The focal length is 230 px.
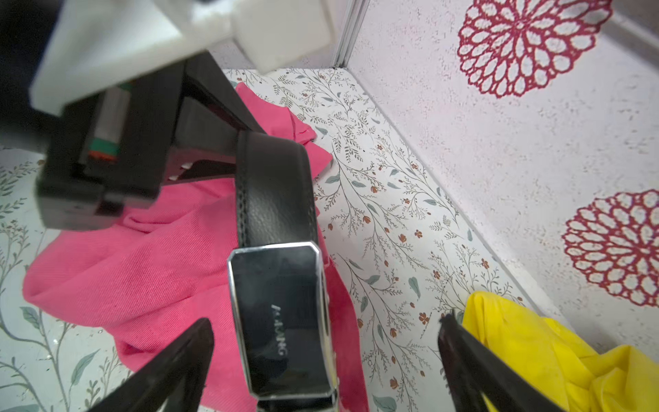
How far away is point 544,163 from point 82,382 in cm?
69.2

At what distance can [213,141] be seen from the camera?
0.105m

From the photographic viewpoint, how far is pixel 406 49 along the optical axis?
0.564 m

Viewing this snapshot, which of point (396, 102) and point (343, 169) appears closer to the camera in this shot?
point (343, 169)

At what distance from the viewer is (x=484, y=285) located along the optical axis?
43.0cm

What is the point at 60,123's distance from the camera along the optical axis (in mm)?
62

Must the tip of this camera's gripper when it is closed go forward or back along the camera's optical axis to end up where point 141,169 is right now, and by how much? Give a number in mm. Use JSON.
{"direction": "back", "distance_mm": 19}

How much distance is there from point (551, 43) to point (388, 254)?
0.407 meters

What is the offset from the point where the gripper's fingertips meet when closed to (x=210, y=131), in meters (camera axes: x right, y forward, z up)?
(-0.053, 0.008, 0.080)

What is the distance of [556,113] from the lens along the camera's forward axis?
380 mm

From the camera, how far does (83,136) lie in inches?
2.60

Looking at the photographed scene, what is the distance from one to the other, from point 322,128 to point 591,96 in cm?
44.7

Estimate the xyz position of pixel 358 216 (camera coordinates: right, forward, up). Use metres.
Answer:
(0.058, 0.429, -0.026)

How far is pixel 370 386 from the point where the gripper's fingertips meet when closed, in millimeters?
267

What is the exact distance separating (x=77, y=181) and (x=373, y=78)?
0.715 metres

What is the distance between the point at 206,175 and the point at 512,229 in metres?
0.573

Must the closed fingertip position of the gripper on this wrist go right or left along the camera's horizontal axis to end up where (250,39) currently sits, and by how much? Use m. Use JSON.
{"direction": "left", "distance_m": 0.019}

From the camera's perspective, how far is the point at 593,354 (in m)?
0.337

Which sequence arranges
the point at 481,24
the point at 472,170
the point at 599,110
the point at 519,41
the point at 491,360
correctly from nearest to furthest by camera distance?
the point at 491,360 < the point at 599,110 < the point at 519,41 < the point at 481,24 < the point at 472,170

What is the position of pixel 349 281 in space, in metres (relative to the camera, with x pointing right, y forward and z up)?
(0.036, 0.360, -0.116)

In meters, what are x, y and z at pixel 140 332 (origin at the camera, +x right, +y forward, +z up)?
(-0.164, 0.203, -0.108)

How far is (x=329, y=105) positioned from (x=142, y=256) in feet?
1.640

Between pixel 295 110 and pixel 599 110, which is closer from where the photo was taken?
pixel 599 110

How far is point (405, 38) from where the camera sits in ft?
1.822

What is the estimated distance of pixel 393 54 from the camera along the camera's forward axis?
1.954 ft

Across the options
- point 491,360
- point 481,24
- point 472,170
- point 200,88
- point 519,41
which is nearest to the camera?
point 491,360

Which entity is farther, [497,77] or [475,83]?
[475,83]
